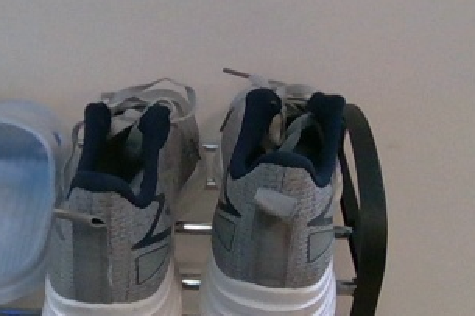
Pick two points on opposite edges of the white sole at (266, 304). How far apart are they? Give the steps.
Actual size ≈ 7.7 cm
Edges: (199, 299), (334, 309)
Apparent size = sqrt((334 - 199)^2 + (309 - 299)^2) = 135 px
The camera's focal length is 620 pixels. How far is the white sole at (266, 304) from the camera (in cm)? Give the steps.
Depth = focal length * actual size / apparent size = 620 * 7.7 / 135 = 35.4 cm
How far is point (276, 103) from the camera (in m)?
0.363
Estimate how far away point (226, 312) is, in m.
0.344
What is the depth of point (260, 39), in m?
0.511
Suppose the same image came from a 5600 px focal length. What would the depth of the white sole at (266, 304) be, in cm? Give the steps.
Depth = focal length * actual size / apparent size = 5600 * 7.7 / 135 = 319.4 cm
